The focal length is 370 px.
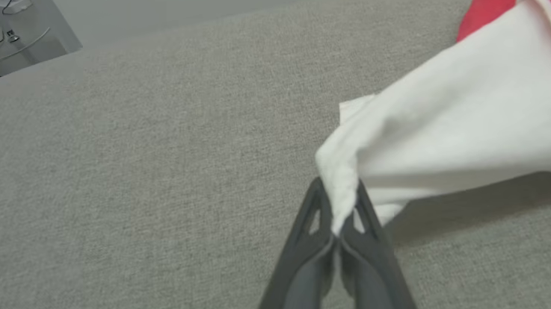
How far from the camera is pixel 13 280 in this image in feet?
0.589

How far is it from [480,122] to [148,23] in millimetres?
580

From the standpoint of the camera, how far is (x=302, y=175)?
177 mm

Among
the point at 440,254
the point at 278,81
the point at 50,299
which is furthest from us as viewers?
the point at 278,81

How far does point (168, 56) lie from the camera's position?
0.297 meters

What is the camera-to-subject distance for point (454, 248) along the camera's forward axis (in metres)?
0.137

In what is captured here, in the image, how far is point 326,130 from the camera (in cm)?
19.4

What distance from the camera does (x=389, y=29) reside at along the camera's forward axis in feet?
0.831

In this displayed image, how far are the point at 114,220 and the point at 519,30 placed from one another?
0.642 ft

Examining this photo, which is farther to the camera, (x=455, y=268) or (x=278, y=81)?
(x=278, y=81)

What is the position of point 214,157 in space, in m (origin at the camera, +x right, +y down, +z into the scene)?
(-0.032, 0.002, 0.200)

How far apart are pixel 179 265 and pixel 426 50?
191 millimetres

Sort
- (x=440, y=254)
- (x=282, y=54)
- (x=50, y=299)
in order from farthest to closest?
(x=282, y=54) → (x=50, y=299) → (x=440, y=254)

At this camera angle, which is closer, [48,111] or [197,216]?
[197,216]

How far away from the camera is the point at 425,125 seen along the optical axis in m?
0.115

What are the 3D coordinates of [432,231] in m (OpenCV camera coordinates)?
(0.065, 0.032, 0.144)

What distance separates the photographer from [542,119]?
0.112m

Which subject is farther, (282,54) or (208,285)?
(282,54)

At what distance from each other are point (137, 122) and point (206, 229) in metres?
0.102

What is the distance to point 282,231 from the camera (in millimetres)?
160

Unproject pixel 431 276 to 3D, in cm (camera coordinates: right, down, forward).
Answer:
(6.0, 4.7, 13.2)

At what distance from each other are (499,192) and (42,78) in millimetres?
351

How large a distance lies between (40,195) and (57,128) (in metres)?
0.061
